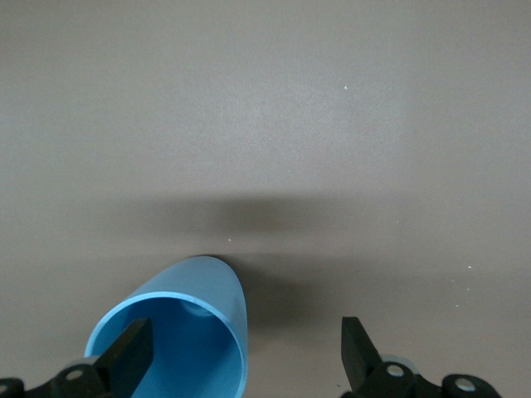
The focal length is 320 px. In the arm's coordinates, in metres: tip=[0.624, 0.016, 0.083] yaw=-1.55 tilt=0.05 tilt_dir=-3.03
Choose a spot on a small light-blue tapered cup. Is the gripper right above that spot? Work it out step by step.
Small light-blue tapered cup: pixel (207, 356)
Going straight down, the gripper lands at: (247, 324)
Gap right in the image ≈ -0.032 m
Gap up in the image ≈ -0.052 m
Image right, in the arm's axes = (cos(yaw), sin(yaw)) = (cos(-1.55), sin(-1.55)) = (0.021, -1.000)
Image up, in the arm's axes = (-sin(yaw), cos(yaw)) = (1.000, 0.021)
Move = gap right × image right + gap up × image up = -0.032 × (0.021, -1.000) + (-0.052) × (1.000, 0.021) = (-0.053, 0.031) m
New position = tip + move = (0.624, 0.016) + (-0.053, 0.031) = (0.571, 0.047) m
Distance to move = √((-0.053)² + 0.031²) = 0.061 m
Lined up (within 0.02 m)? 0.061 ≥ 0.02, so no
